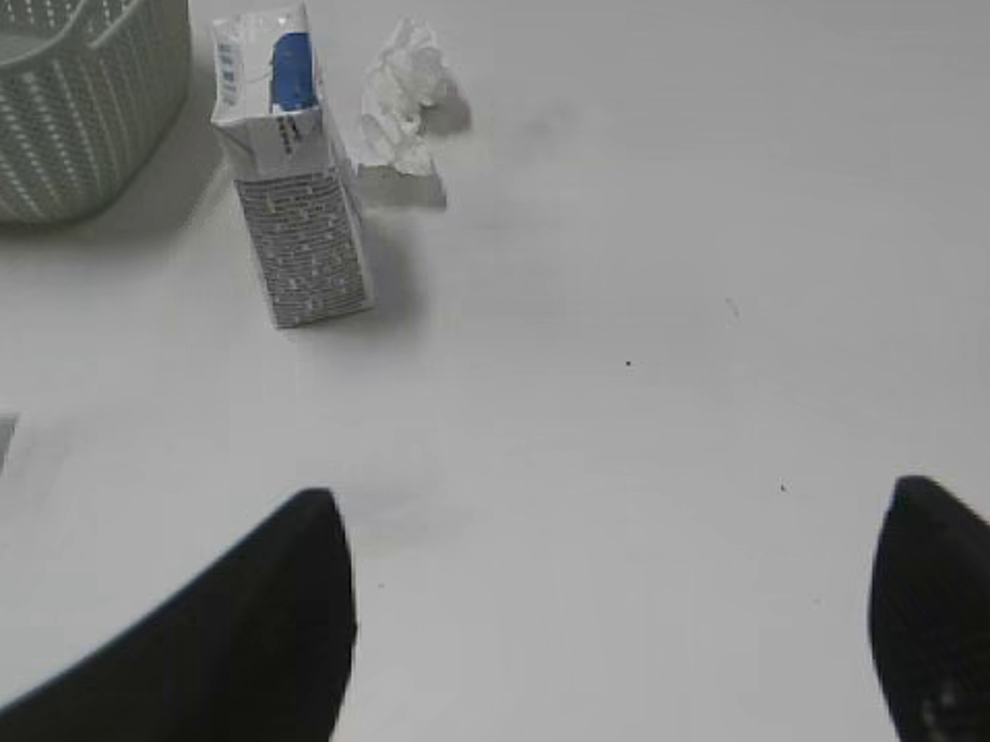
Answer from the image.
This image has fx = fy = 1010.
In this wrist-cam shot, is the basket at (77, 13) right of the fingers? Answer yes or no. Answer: No.
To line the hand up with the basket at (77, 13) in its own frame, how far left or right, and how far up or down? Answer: 19.2 centimetres left, 3.3 centimetres up.
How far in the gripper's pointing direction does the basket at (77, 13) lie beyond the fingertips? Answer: ~29.7 centimetres.
